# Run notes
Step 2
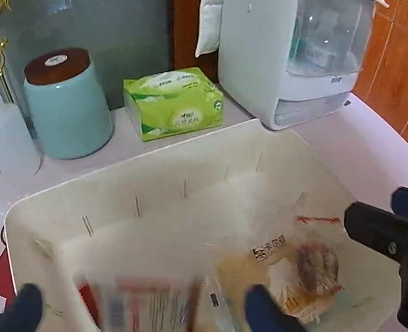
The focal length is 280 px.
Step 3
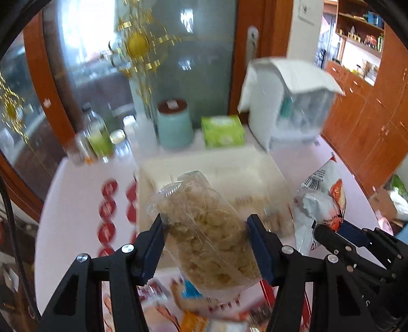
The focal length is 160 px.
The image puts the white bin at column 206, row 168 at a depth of 16.3 inches.
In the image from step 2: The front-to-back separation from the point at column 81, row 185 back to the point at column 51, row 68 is 2.1 inches.
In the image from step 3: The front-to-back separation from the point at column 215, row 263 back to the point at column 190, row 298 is 5.0 inches.
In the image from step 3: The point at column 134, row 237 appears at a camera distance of 12.6 inches.
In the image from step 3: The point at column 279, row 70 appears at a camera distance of 12.0 inches.
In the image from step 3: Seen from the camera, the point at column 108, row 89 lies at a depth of 16.2 inches.
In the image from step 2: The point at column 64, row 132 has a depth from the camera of 12.6 inches.
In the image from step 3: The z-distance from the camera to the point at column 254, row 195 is 13.8 inches.
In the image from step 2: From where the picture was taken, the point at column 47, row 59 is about 11.6 inches away.
